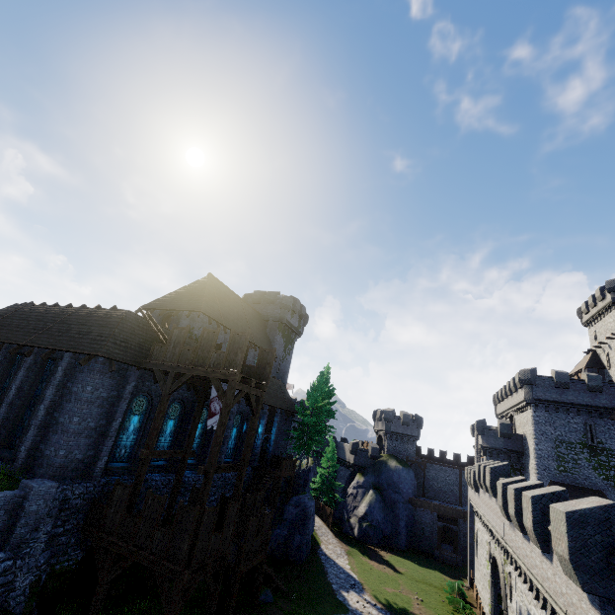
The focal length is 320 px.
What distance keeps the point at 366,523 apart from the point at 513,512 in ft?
109

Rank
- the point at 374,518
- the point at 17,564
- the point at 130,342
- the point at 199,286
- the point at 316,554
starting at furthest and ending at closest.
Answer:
the point at 374,518, the point at 316,554, the point at 199,286, the point at 130,342, the point at 17,564

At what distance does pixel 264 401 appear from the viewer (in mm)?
31640

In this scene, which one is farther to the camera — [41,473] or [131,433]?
[131,433]

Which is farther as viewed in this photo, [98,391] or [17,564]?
[98,391]

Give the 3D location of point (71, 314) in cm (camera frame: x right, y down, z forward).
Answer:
(-1530, 48, 2056)

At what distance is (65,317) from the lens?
20.4 m

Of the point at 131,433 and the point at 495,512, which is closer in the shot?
the point at 131,433

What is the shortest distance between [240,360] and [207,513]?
675 cm

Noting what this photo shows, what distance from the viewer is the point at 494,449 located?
135ft

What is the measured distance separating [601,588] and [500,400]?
48755mm

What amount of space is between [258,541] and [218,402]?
8.36m

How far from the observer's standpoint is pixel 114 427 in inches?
663

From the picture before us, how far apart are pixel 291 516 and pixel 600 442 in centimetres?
3375

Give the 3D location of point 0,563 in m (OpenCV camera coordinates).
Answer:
(-11.48, 9.57, 11.84)

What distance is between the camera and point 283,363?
43216mm

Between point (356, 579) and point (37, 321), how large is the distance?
114 feet

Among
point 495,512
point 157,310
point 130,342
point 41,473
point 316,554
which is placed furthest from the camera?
point 316,554

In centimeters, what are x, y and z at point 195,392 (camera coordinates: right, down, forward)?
(-688, 525, 1945)

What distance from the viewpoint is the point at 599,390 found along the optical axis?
1377 inches

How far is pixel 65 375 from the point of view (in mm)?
16606

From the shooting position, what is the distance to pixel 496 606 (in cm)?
2262

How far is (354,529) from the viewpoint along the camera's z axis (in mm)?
42359
